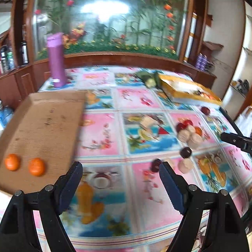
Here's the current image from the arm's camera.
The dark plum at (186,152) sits 9.0 in from the camera.
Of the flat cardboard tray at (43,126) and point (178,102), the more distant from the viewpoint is point (178,102).
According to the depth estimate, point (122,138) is 10.3 in from the camera.
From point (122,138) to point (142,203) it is 5.6 in.
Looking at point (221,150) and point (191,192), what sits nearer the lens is point (191,192).
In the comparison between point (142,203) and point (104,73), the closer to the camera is point (142,203).
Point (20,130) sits 9.0 in from the camera.
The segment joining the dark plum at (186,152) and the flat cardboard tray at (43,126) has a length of 13.4 in.
